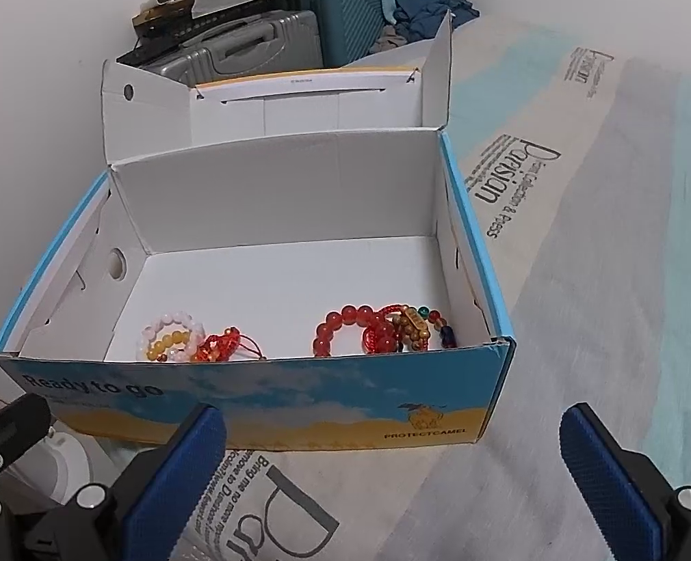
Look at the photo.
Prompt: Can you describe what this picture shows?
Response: A robot gripper's view of an open cardboard box holding colourful beaded jewellery on a striped cover, with a grey case and some fabric in the background.

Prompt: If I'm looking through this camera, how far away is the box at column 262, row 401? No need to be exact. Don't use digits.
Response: twenty-two centimetres

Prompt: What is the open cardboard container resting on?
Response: It is resting on a sheet with wide pastel stripes and printed lettering.

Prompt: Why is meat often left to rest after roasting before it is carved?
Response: Resting helps the meat keep its juices when it is cut.

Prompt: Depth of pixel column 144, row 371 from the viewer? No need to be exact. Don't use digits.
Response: twenty-one centimetres

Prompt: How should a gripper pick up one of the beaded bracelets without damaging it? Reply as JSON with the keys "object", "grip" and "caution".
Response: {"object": "beaded bracelet", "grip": "pinch gently across a few beads and lift slowly", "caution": "avoid pulling hard, as the cord could snap"}

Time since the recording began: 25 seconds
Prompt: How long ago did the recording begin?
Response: 25 seconds ago

